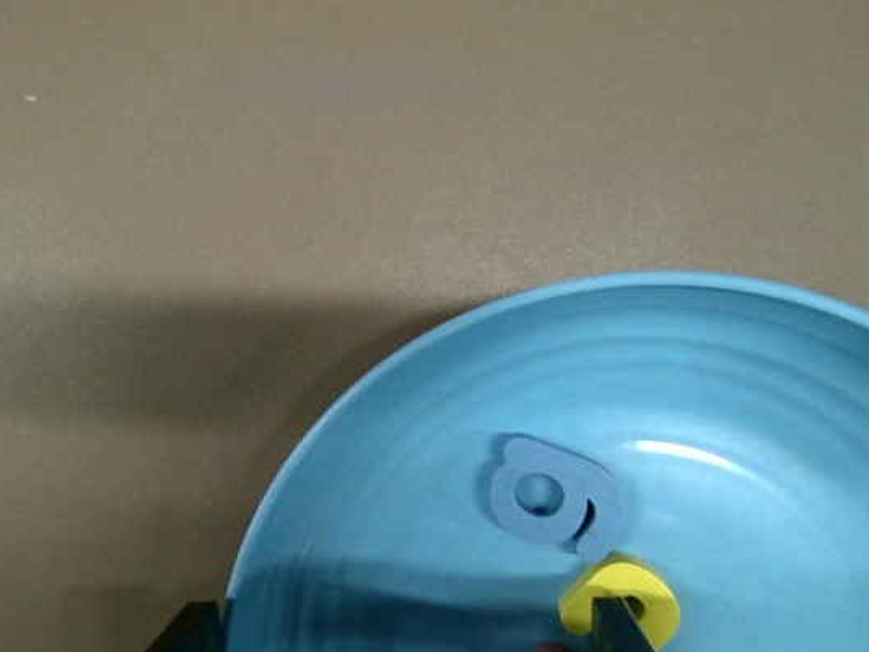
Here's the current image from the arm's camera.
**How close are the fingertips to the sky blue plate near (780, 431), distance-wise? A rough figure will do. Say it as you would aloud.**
one hundred four millimetres

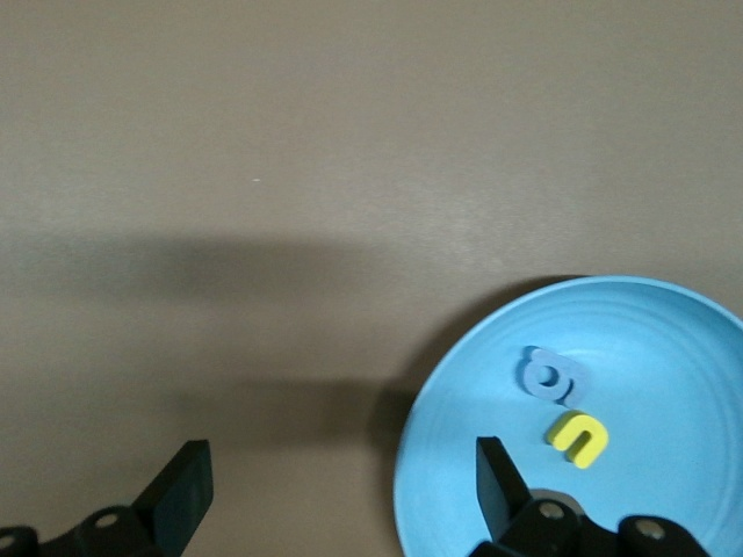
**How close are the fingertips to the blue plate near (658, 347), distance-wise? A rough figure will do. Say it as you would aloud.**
one hundred sixty-four millimetres

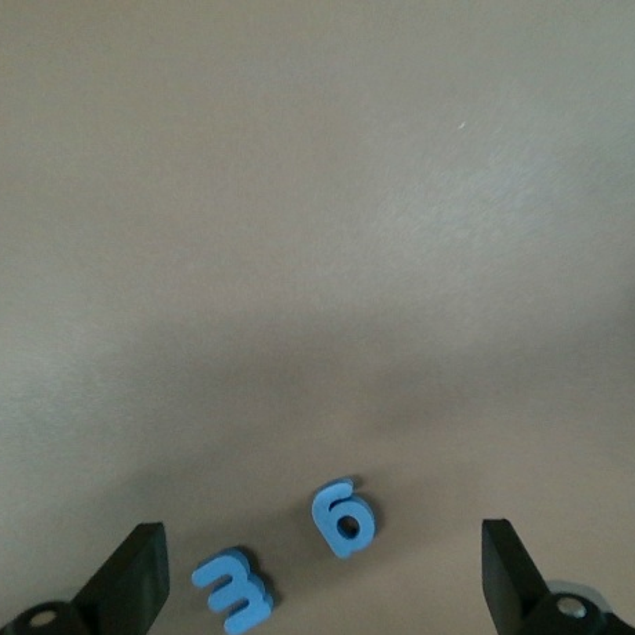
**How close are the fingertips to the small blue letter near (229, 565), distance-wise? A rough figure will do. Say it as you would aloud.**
one hundred one millimetres

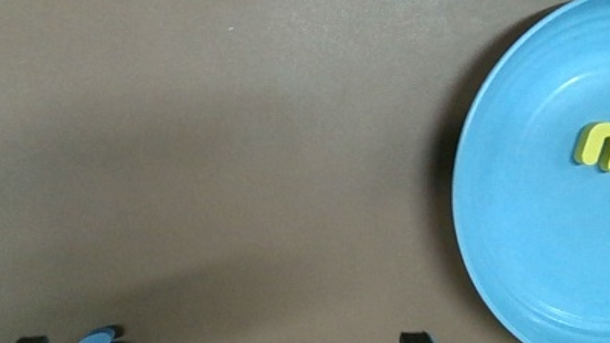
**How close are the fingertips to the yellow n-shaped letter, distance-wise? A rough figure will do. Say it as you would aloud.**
two hundred thirty-six millimetres

